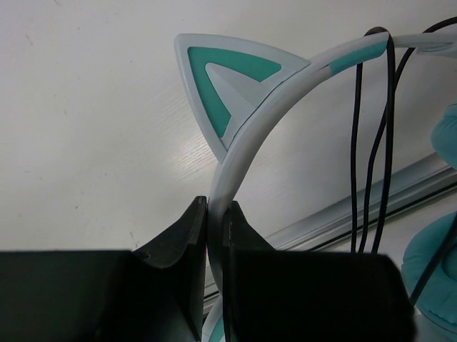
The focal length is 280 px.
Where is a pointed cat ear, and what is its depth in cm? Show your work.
Location: (230, 74)
Edges: (178, 36), (258, 106)
Size in pixels = √((258 - 178)² + (106 - 36)²) = 106 px
Physical size ≈ 4.1 cm
Distance = focal length · physical size / size in pixels = 280 · 4.1 / 106 = 10.8 cm
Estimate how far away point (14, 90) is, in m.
0.380
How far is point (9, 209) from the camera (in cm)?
42.8
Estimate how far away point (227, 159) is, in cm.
11.7
